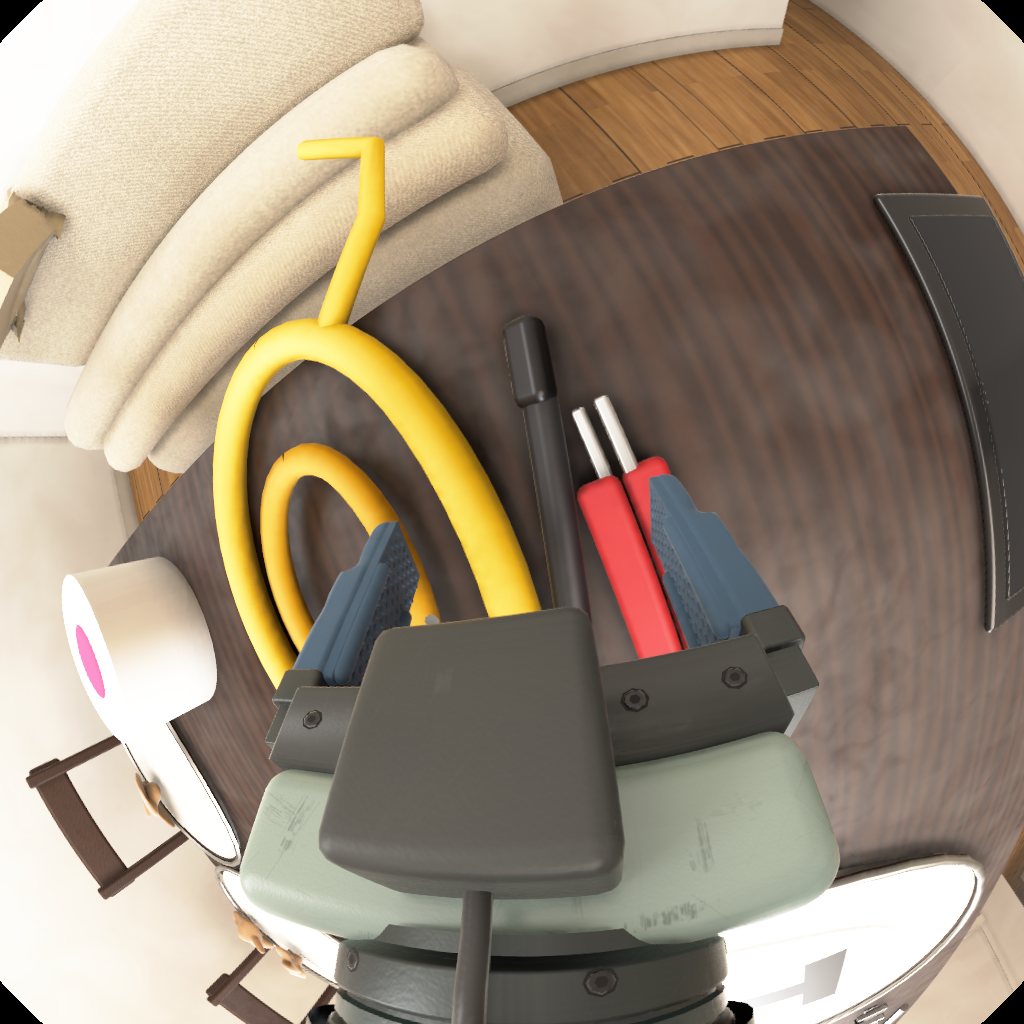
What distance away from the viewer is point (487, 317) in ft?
0.660

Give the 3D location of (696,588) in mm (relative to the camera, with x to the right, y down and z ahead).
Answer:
(46, 19, 96)

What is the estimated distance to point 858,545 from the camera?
163 millimetres

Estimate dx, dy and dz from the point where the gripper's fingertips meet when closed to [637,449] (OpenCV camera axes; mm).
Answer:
(53, -36, 31)

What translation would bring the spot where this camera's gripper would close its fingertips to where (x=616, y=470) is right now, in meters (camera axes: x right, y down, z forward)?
(0.044, -0.026, 0.035)

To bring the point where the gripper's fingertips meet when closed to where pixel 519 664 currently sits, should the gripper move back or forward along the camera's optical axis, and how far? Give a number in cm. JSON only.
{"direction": "back", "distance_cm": 11.0}

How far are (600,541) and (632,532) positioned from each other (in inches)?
0.61

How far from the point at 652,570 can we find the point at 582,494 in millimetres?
47

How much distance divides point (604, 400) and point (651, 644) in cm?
11.5

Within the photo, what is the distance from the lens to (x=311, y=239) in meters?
0.560

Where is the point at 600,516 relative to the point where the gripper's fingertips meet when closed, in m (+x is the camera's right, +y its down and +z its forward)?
(0.034, -0.005, 0.027)

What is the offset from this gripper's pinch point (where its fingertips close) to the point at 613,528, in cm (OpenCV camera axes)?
(4.0, 0.1, 2.5)

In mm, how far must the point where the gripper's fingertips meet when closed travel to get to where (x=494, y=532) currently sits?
32

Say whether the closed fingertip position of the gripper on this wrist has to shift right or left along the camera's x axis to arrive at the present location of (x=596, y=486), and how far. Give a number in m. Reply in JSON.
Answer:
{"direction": "right", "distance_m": 0.032}

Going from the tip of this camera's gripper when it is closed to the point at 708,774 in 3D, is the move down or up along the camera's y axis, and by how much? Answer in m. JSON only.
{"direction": "down", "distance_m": 0.030}

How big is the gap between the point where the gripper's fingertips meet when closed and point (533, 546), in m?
0.050

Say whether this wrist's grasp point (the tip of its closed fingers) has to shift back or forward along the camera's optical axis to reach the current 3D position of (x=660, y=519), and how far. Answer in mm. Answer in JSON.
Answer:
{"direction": "back", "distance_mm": 21}

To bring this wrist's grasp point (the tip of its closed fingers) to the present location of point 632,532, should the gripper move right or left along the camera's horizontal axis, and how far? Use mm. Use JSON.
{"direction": "right", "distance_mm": 48}

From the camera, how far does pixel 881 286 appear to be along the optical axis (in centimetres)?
14.3

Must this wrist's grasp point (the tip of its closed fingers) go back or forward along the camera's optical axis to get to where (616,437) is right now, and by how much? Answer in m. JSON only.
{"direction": "forward", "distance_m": 0.024}
